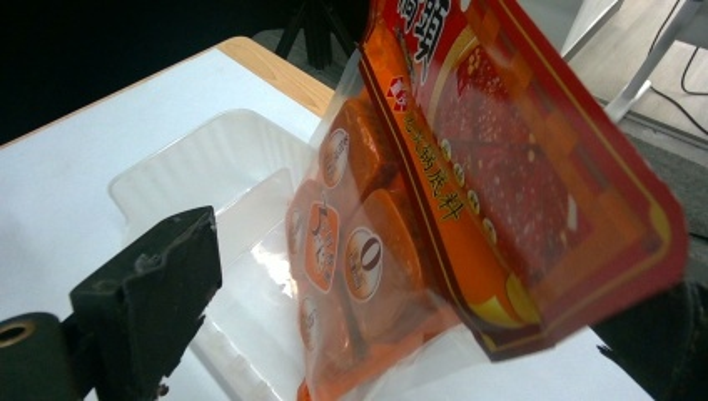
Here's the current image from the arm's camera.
Do you have the packet in sight? Write 1 for yes and 0 for no.
1
Which is closer to where the photo was taken from, the spot at (x=30, y=276) or the spot at (x=616, y=91)?
The spot at (x=30, y=276).
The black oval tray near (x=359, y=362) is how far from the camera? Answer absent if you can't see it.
absent
Find the tray. Give the pixel, then the depth in mm. Answer absent if you can't see it.
(x=207, y=167), 322 mm
Checking: how far is the spot at (x=500, y=219) from my camera right now?
About 115 mm.
